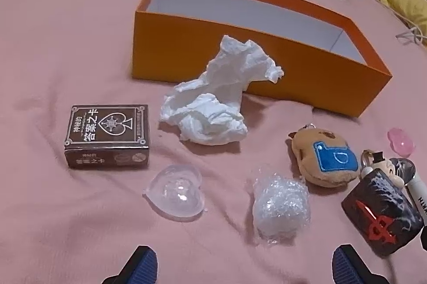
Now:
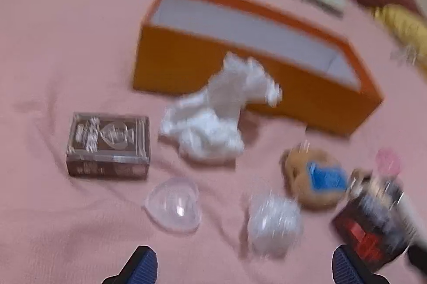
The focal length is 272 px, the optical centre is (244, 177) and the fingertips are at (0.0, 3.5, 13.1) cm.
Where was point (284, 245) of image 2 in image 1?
[291, 228]
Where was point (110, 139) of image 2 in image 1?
[109, 129]
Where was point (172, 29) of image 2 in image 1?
[168, 16]
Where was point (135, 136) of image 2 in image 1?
[134, 124]
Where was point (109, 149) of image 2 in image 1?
[108, 138]
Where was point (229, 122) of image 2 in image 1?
[230, 106]
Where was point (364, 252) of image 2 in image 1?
[377, 235]
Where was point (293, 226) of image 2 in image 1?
[299, 209]
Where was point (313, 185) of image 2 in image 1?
[321, 166]
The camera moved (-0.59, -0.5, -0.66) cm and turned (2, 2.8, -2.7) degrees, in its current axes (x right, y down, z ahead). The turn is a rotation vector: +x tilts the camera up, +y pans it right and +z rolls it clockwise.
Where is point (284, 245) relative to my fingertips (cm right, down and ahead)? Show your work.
In image 1: (291, 228)
Lens distortion: small
Corrected for the turn = (291, 228) rotated by (-2, -2.8, 2.7) degrees = (275, 239)
Shift in x = 275 − 284 = -9 px, too small to triangulate
Depth by eye ≈ 16.7 cm
Right of the camera ≈ 2.6 cm
Down from the camera ≈ 4.3 cm
From the fingertips = (right, down, depth) − fingertips = (2.6, 4.3, 16.7) − (0.0, 3.5, 13.1) = (2.6, 0.8, 3.6) cm
Between the fingers? no
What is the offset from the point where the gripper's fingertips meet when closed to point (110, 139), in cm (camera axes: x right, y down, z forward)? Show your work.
In image 1: (109, 129)
Lens distortion: too large to triangulate
Depth by eye ≈ 15.5 cm
Right of the camera ≈ -8.4 cm
Down from the camera ≈ -2.4 cm
From the fingertips = (right, down, depth) − fingertips = (-8.4, -2.4, 15.5) − (0.0, 3.5, 13.1) = (-8.4, -5.9, 2.4) cm
Between the fingers? no
